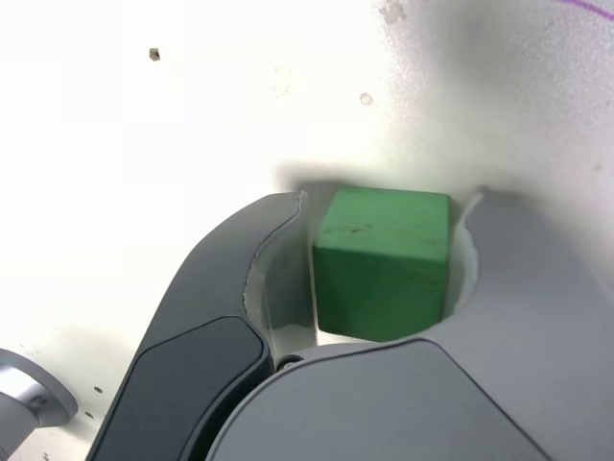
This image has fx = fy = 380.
> i need the depth for the spot at (510, 119)
Round it.
0.12 m
> Distance of the spot at (408, 260) from camera < 0.05 m?
nope
> Compute the depth of the spot at (469, 181) in camera coordinates. Round it.
0.13 m
> From the camera's point of view, how much farther is the spot at (70, 162) than the spot at (160, 352)? Round it.
0.11 m
> Please report the distance between the lens and the spot at (173, 113). Round it.
0.15 m
> Need depth of the spot at (390, 153) from the camera. Round it.
0.13 m
> how far is it the spot at (408, 260) to the spot at (160, 352)
Round it.
0.07 m
